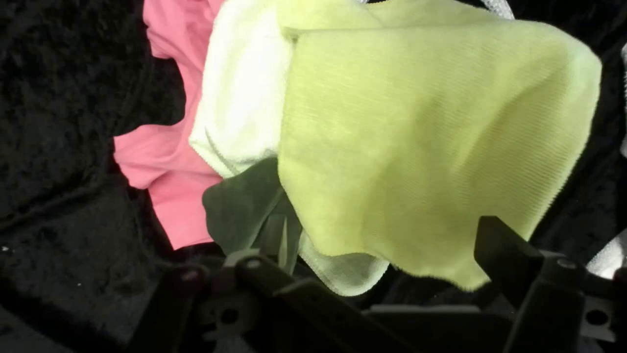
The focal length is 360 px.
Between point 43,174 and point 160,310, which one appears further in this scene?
point 43,174

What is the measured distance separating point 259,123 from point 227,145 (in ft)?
0.097

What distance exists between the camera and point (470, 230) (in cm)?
18.4

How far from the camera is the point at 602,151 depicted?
1.069 feet

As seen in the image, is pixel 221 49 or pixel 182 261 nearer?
pixel 221 49

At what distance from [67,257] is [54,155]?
0.310ft

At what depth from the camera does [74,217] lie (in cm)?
33.0

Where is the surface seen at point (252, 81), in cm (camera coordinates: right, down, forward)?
(-4.6, -7.1, 26.2)

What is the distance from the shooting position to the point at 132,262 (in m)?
0.331

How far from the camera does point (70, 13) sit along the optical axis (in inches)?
12.83

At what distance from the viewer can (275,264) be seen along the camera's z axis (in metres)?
0.118

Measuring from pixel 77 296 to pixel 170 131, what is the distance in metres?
0.181

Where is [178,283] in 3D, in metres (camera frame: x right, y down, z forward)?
(-0.039, 0.030, 0.103)

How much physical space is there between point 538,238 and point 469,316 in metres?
0.285

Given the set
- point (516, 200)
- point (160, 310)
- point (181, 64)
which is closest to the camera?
point (160, 310)

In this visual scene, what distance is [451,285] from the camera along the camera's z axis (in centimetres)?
33.0

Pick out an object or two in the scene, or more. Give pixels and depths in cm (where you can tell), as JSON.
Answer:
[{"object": "rumpled yellow cloth", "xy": [416, 138]}, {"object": "pink cloth", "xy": [169, 152], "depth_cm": 28.9}]

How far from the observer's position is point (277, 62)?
0.859ft
